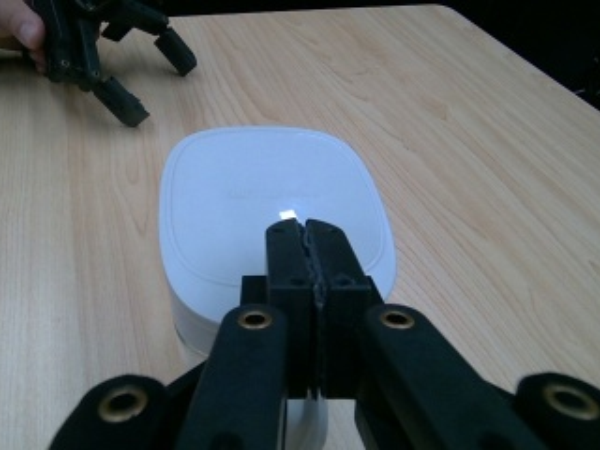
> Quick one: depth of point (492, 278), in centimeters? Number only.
28.2
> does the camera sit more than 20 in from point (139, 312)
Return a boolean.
False
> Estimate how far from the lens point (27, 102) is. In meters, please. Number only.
0.328
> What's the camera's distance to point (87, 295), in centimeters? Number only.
22.6
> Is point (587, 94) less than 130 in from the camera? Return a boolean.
True
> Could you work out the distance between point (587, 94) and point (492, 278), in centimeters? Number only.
165.1
